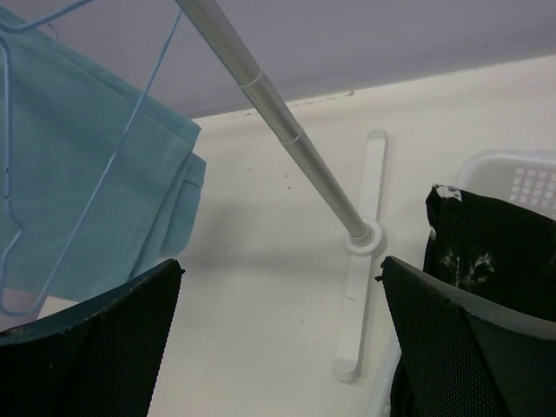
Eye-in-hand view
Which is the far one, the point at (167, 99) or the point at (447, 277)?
The point at (167, 99)
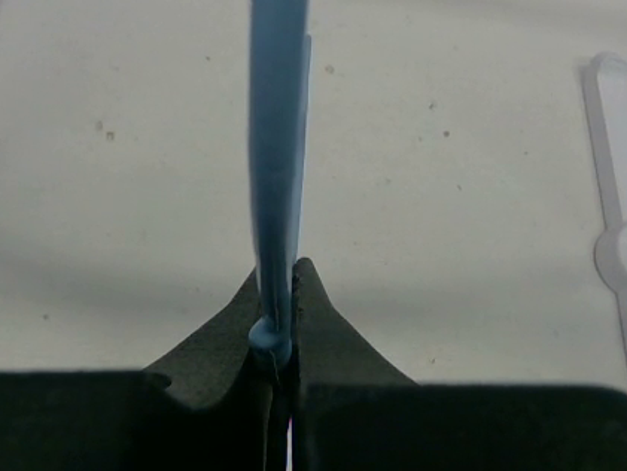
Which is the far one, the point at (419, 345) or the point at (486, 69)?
The point at (486, 69)
